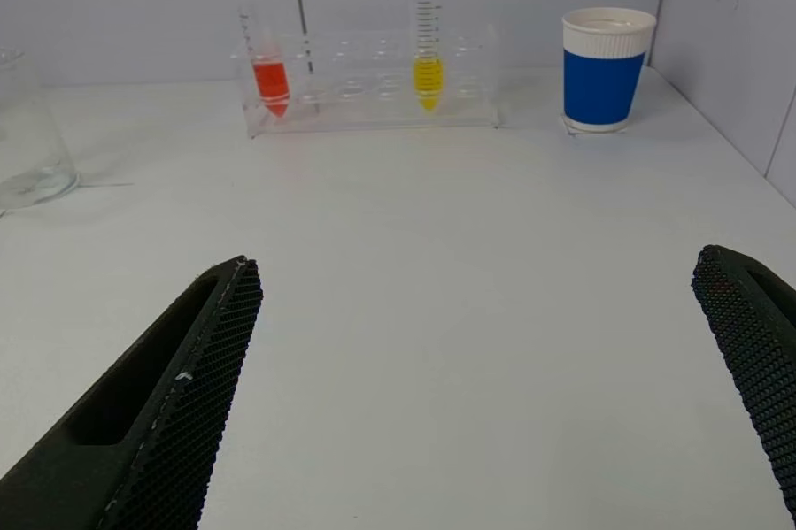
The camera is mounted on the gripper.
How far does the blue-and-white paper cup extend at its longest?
4.3 inches
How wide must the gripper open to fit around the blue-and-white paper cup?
2.5 inches
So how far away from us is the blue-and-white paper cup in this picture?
18.0 inches
